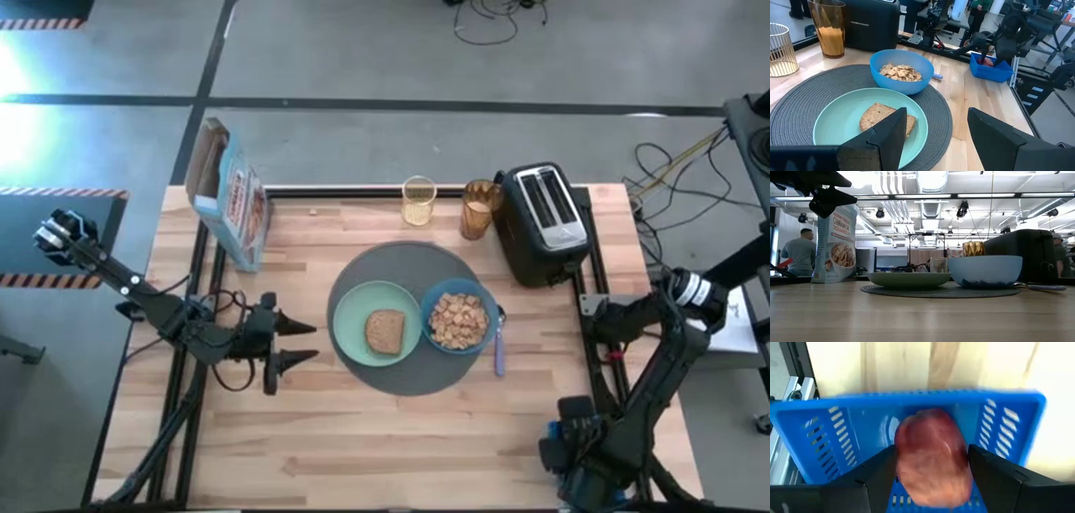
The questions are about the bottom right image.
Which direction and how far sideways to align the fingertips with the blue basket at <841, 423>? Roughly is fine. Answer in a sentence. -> With respect to the gripper tips, the lateral displacement of the blue basket at <841, 423> is 9 centimetres left.
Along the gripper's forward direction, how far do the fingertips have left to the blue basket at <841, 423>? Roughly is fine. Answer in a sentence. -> In the gripper's forward direction, the gap from the tips to the blue basket at <841, 423> measures 5 centimetres.
